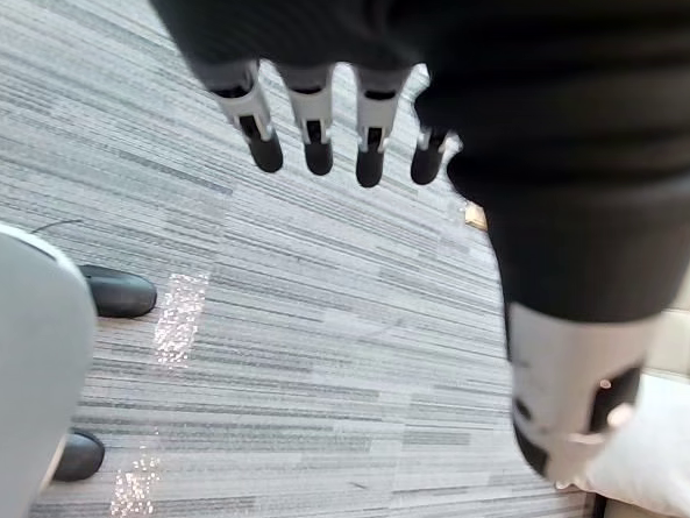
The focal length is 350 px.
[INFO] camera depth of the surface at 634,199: 3 inches
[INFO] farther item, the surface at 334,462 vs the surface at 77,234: The surface at 334,462
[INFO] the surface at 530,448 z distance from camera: 5 inches
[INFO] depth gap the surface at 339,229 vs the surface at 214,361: 5 inches
